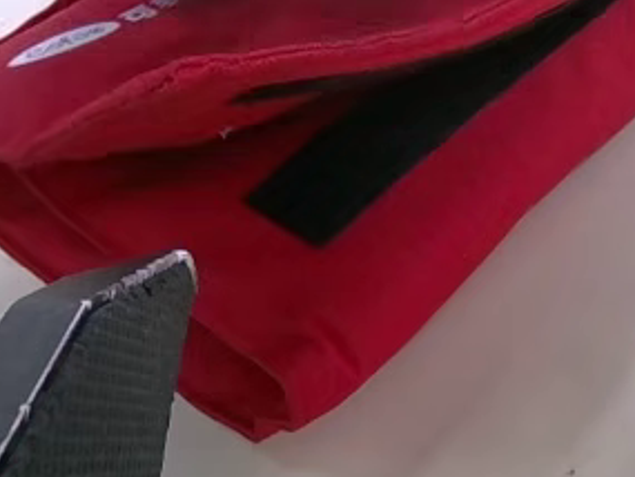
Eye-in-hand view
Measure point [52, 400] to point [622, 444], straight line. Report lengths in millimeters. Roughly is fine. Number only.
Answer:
129
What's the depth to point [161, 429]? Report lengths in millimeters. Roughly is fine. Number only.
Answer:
92
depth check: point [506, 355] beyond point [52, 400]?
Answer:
yes
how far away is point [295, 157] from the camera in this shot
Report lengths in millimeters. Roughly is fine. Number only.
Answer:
207
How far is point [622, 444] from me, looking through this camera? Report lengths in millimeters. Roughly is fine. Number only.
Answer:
166
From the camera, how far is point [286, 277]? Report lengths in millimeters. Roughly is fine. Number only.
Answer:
184
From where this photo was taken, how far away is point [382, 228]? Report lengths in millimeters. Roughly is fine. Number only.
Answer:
191
